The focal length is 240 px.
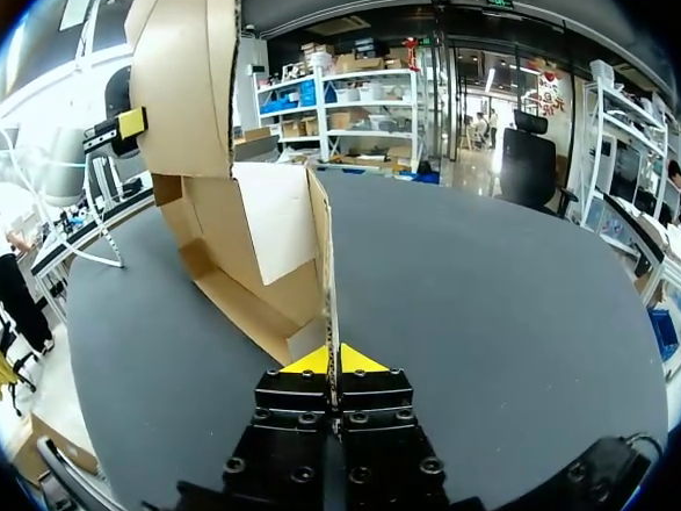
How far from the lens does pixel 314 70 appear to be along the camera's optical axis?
2.257m

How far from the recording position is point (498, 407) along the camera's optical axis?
118 millimetres

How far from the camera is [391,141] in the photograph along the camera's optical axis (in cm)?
258.5

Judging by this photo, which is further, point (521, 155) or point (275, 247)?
point (521, 155)

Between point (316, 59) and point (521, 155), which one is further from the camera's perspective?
point (316, 59)

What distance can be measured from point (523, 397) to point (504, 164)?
180.7cm

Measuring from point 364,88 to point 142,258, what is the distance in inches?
107.22

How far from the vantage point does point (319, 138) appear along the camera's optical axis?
285.6 centimetres

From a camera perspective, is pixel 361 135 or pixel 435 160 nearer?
pixel 435 160

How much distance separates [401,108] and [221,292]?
2.744 meters

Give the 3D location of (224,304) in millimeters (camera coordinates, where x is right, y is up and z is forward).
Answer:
(-117, -49, 224)

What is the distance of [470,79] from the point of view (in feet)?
11.355

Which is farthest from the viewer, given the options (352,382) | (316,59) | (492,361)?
(316,59)

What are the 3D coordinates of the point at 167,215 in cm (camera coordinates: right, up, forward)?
(-21.1, 5.1, 24.2)

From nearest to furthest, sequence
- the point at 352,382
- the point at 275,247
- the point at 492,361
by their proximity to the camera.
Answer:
the point at 352,382
the point at 275,247
the point at 492,361

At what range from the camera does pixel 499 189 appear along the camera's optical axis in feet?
4.700

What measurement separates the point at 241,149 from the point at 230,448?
2277 mm

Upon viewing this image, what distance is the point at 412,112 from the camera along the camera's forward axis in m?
2.082

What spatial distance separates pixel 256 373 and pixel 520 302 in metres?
0.254

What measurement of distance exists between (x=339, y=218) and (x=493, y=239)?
0.783 feet

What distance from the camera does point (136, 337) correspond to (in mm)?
181

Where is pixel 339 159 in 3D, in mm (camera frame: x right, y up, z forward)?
(-12, 1169, 2826)

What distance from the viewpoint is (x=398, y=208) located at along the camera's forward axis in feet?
1.332
